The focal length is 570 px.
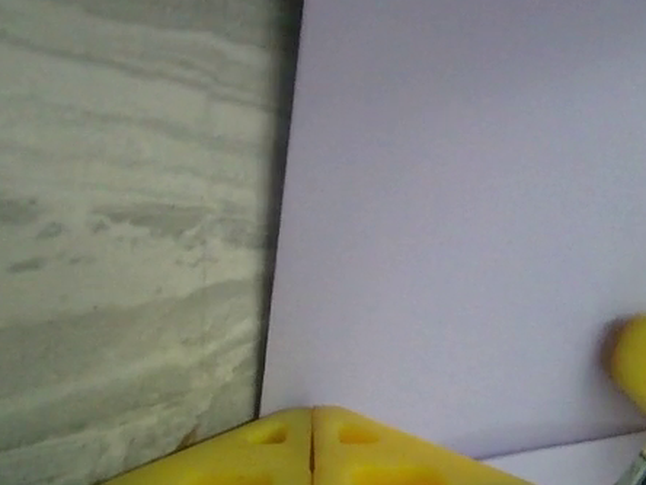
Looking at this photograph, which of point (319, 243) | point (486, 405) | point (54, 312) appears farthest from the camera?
point (486, 405)

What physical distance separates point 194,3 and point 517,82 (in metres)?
0.068

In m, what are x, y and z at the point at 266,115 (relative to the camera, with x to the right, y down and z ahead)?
(-0.007, -0.017, 0.075)

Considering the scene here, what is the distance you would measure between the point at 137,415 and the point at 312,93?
1.89 inches

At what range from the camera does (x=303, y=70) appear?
7.6cm

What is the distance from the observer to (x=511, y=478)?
69mm

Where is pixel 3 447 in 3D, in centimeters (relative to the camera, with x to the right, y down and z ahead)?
(-3.4, 2.2, 6.0)

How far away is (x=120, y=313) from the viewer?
66mm

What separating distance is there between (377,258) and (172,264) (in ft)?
0.120

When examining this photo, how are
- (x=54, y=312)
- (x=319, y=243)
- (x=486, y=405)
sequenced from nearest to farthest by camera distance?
(x=54, y=312)
(x=319, y=243)
(x=486, y=405)

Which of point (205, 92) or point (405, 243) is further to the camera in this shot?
point (405, 243)

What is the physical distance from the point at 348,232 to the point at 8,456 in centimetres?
5.3

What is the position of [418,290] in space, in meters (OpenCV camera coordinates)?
(0.017, 0.008, 0.102)

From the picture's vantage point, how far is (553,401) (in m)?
0.130

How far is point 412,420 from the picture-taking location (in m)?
0.108

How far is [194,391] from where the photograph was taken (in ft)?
0.253

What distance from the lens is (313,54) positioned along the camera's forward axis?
0.077m

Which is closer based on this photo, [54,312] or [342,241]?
[54,312]

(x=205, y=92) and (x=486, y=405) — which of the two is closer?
(x=205, y=92)

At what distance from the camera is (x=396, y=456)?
7.3 centimetres

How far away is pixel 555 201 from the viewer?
0.394 feet

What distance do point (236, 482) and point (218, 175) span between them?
0.039 metres
